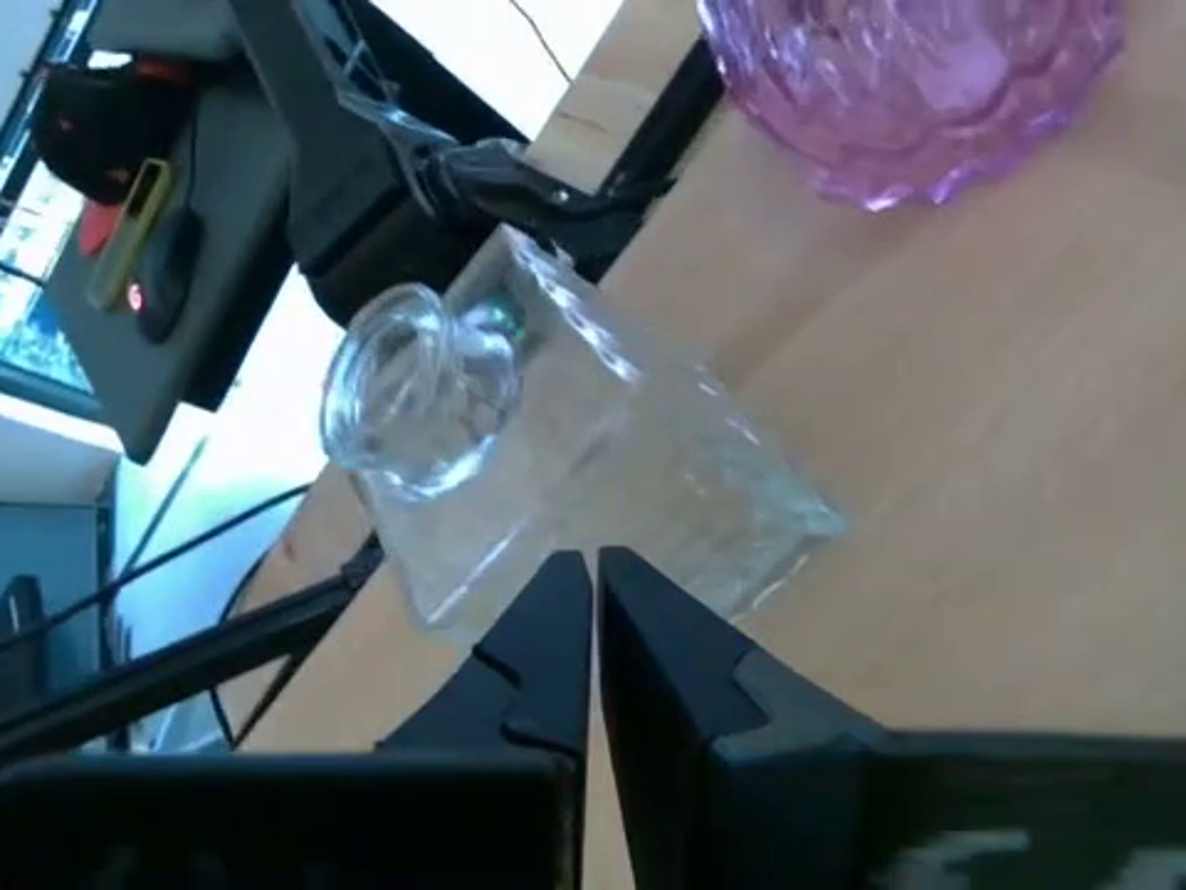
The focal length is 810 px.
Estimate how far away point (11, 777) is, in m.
0.035
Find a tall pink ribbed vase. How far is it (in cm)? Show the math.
Pixel: (910, 90)
Endpoints: (737, 105), (1080, 105)
Apparent size = 1080 - 737 = 343 px
Actual size ≈ 6.3 cm
Distance = focal length * actual size / apparent size = 810 * 6.3 / 343 = 14.9 cm
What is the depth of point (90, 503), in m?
3.262
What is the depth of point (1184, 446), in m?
0.122
